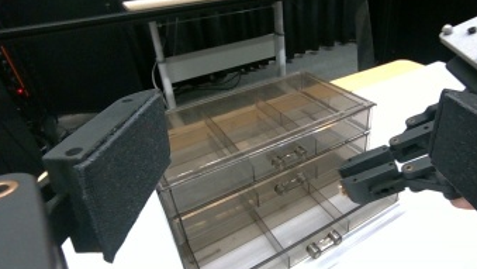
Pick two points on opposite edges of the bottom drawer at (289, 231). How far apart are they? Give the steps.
Real size ≈ 7.9 cm
Edges: (267, 180), (301, 260)
Apparent size = sqrt((301 - 267)^2 + (260 - 180)^2) = 87 px
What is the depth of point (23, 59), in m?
1.69
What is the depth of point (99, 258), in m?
0.30
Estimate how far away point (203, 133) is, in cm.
36.8
